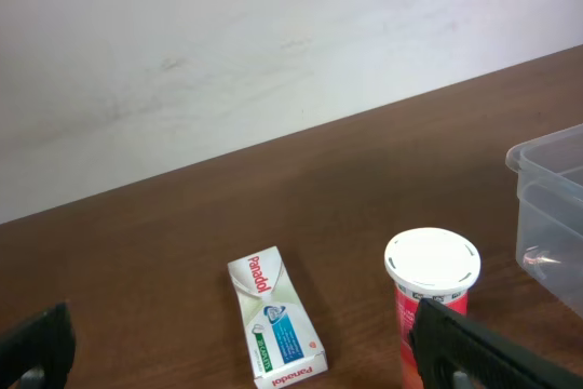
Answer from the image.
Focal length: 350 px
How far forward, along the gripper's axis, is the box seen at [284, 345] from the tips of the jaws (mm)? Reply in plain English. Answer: For the fingertips to be even with the box seen at [284, 345], the arm must advance 105 mm.
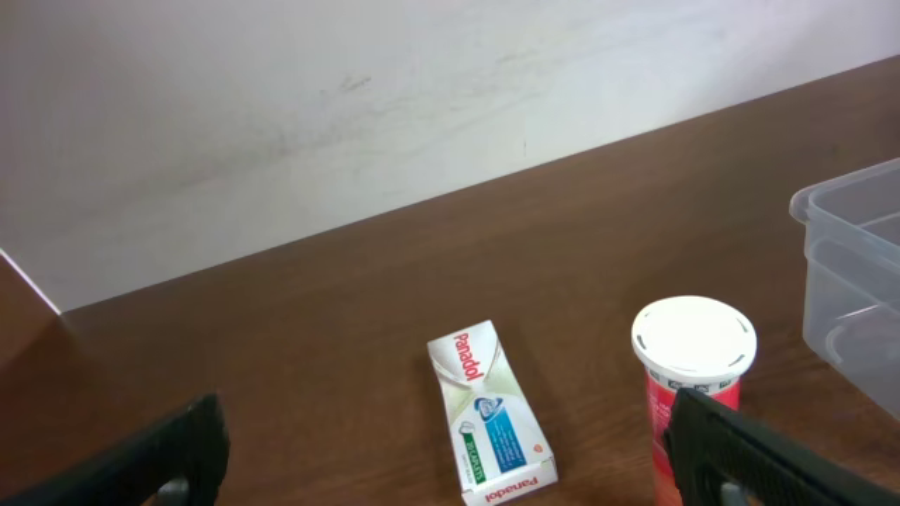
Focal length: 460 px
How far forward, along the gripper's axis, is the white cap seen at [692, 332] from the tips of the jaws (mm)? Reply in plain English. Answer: For the fingertips to be even with the white cap seen at [692, 332], the arm must advance 47 mm.
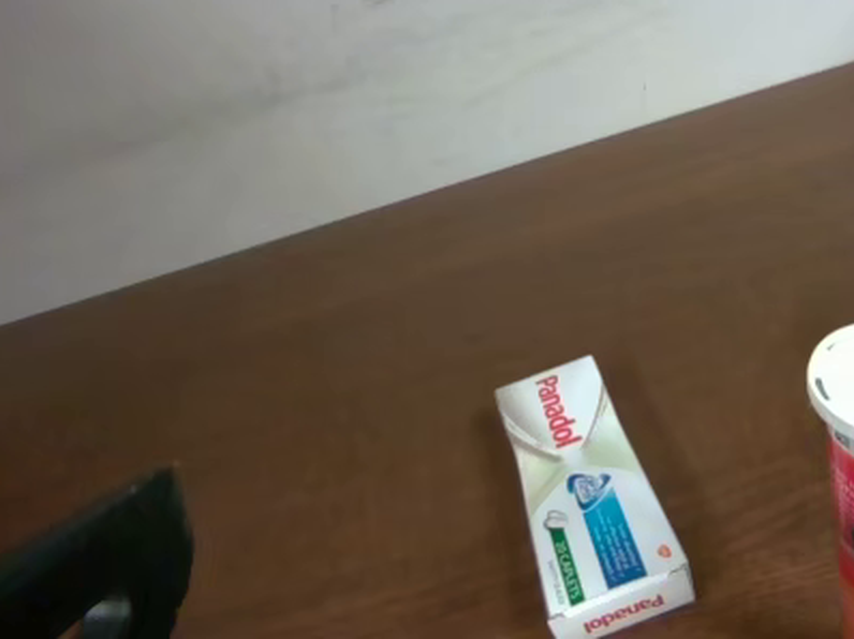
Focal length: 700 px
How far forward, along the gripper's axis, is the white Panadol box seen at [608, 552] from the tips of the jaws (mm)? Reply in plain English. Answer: For the fingertips to be even with the white Panadol box seen at [608, 552], the arm must advance 105 mm.
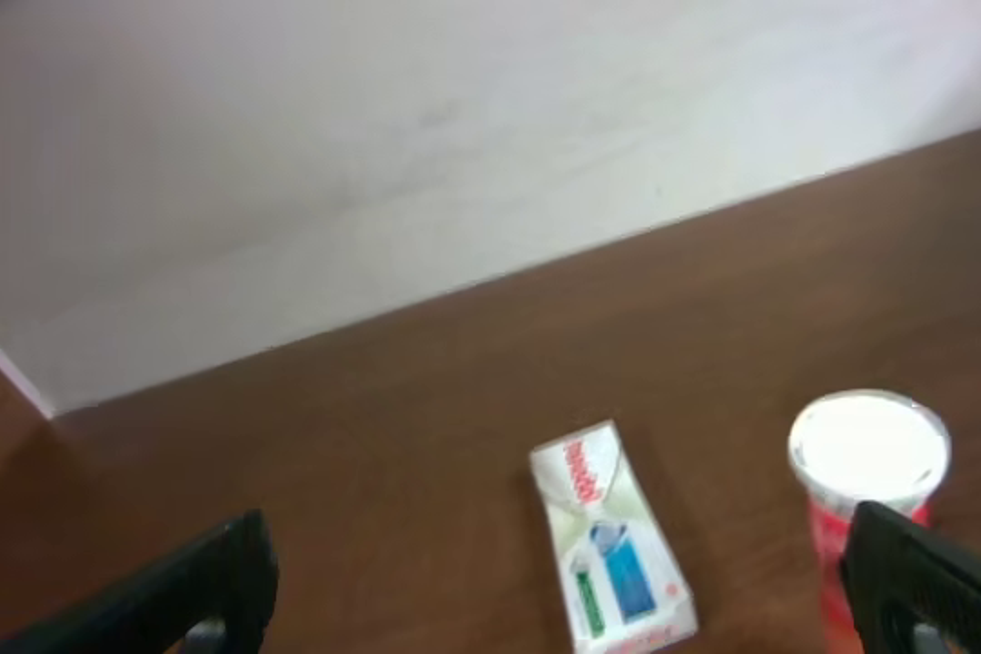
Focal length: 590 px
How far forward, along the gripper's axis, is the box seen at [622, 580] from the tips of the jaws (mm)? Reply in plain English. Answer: For the fingertips to be even with the box seen at [622, 580], the arm must advance 108 mm.
